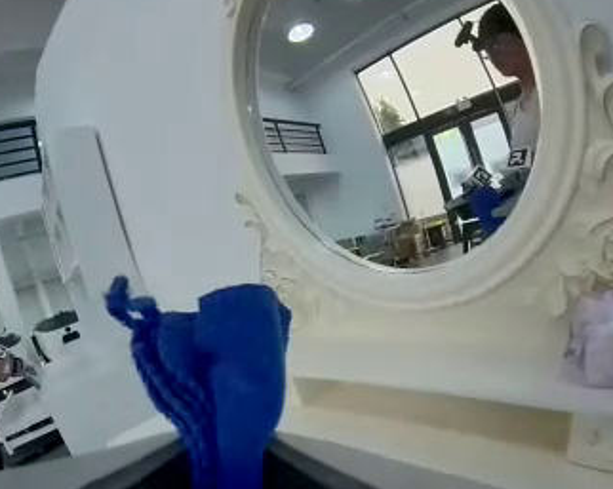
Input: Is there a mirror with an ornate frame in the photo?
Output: Yes, there is.
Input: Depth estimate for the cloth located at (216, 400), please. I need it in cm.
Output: 7.6 cm.
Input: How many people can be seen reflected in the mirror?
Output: One person.
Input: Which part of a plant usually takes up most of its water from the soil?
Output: The roots take up most of a plant's water from the soil.
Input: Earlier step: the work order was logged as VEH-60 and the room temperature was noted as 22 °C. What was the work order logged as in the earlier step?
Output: The work order was logged as VEH-60.
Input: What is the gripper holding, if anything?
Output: The gripper is holding a blue cloth.
